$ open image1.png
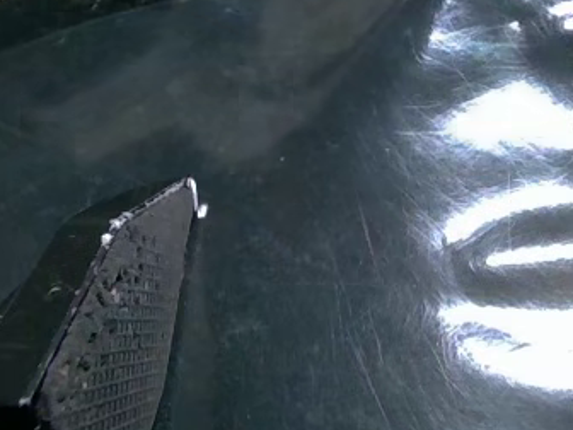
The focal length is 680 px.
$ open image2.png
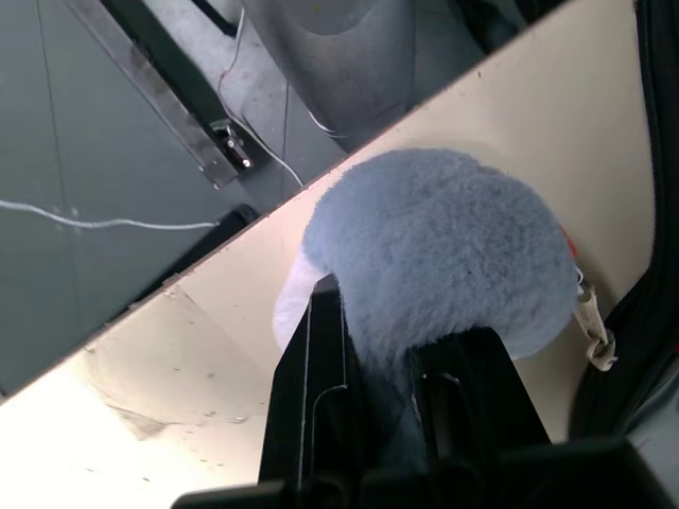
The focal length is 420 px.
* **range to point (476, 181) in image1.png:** 0.10 metres.
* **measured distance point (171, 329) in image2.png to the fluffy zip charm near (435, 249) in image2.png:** 0.11 metres.
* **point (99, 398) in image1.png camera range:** 0.07 metres.
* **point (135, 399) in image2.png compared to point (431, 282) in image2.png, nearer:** Point (431, 282) in image2.png.
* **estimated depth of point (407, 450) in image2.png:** 0.06 metres.
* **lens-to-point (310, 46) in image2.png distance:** 0.23 metres.
